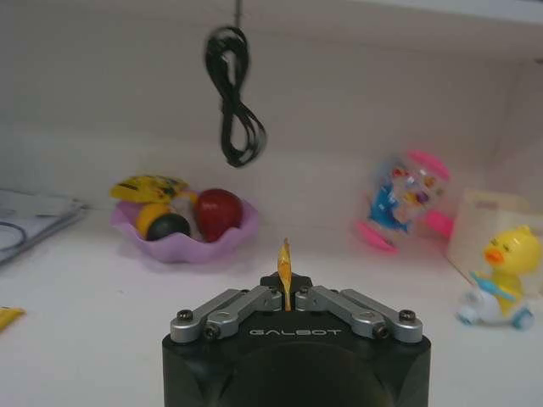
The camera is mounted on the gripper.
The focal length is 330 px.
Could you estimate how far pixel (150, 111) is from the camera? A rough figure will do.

approx. 56 centimetres

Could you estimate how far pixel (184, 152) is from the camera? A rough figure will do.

approx. 58 centimetres

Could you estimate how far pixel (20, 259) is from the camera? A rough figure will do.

approx. 43 centimetres

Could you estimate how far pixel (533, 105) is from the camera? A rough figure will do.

approx. 52 centimetres

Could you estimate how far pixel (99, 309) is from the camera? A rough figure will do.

approx. 35 centimetres

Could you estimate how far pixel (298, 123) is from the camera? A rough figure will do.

approx. 57 centimetres

